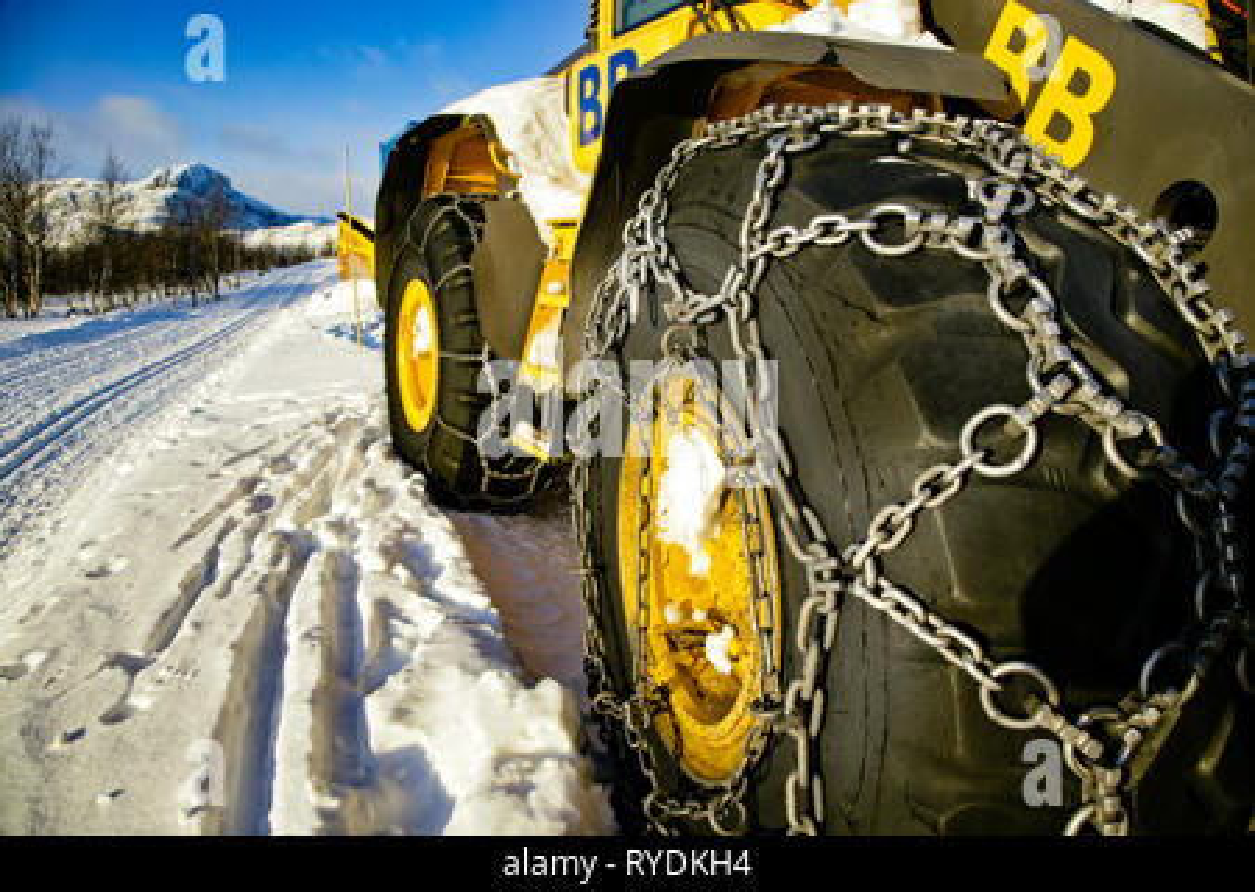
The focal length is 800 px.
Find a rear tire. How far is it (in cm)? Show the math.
Pixel: (453, 369)
Edges: (428, 199), (469, 508)
Apparent span = √((469 - 428)² + (508 - 199)²) = 312 px
Physical span ≈ 154.7 cm
Distance from the camera = focal length × physical span / apparent span = 800 × 154.7 / 312 = 396.7 cm
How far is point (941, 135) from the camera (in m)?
2.702
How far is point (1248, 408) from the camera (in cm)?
254.8
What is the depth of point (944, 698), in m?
2.519
